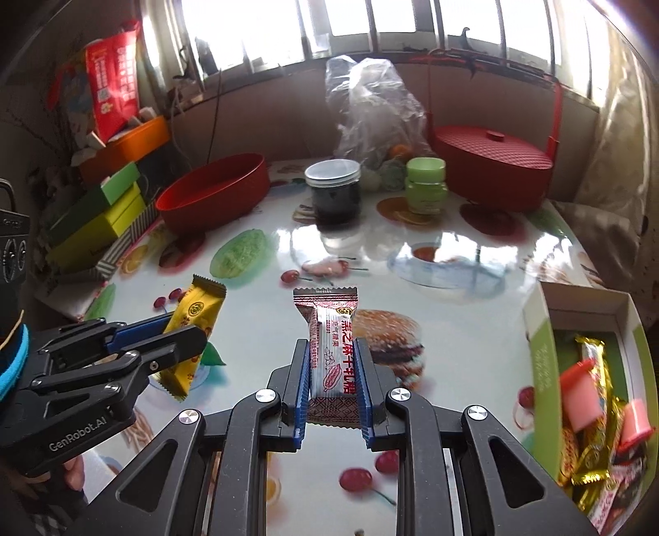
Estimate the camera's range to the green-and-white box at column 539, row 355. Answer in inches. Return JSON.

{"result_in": 5.4}

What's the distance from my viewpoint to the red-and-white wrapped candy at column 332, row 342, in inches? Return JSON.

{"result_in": 4.4}

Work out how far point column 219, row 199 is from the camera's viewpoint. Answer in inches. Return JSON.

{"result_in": 12.9}

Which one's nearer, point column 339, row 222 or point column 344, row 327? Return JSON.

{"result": "point column 344, row 327"}

